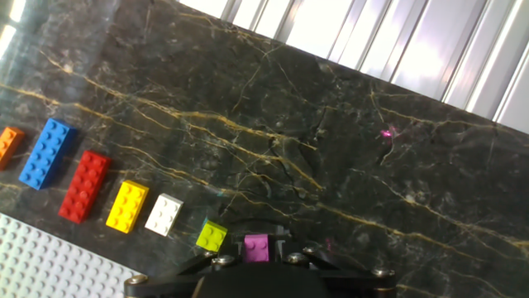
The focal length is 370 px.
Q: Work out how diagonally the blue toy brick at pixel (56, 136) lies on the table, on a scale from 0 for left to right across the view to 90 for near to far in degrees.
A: 62
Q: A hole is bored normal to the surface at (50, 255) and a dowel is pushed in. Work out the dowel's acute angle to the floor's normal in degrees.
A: 1
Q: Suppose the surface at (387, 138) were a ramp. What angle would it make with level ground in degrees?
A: 0
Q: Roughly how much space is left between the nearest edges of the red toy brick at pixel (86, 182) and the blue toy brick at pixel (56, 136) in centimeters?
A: 1.3
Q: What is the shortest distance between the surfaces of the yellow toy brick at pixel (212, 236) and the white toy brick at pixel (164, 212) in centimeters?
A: 1.9
